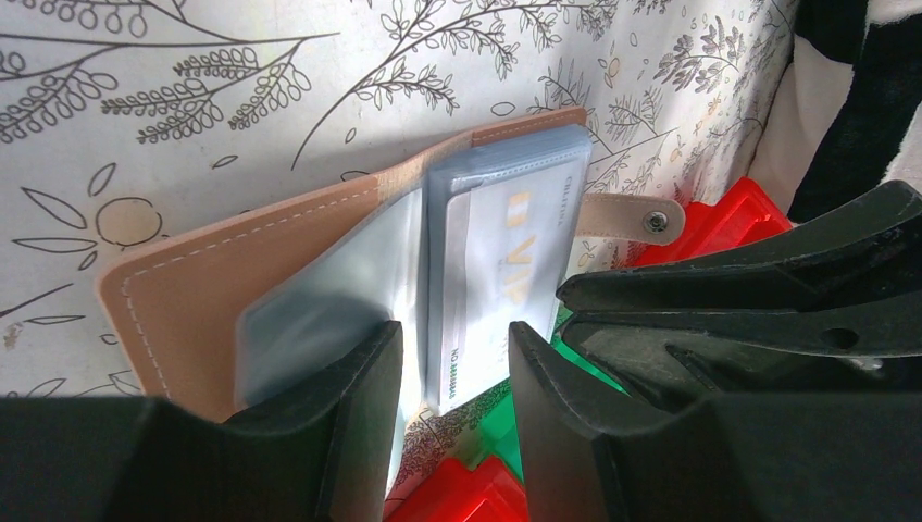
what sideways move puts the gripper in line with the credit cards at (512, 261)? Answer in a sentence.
Seen from the wrist camera, the credit cards at (512, 261) is offset from the fingertips by 0.7 inches right.
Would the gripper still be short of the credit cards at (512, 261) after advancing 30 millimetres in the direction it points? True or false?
false
